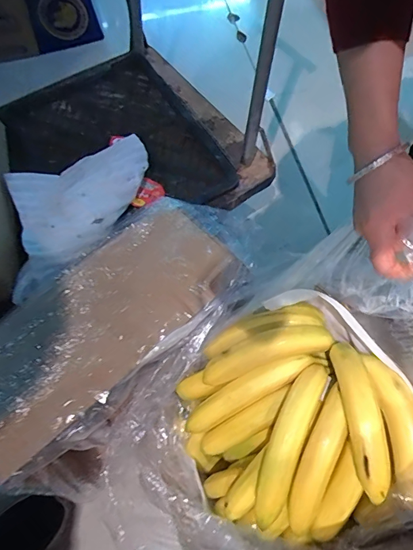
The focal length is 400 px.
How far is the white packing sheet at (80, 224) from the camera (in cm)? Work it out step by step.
Opposite edges: (134, 134), (16, 304)
Actual span ≈ 38.6 cm
Apparent span = √((134 - 16)² + (304 - 134)²) = 207 px
Distance from the camera = focal length × actual span / apparent span = 400 × 38.6 / 207 = 74.6 cm
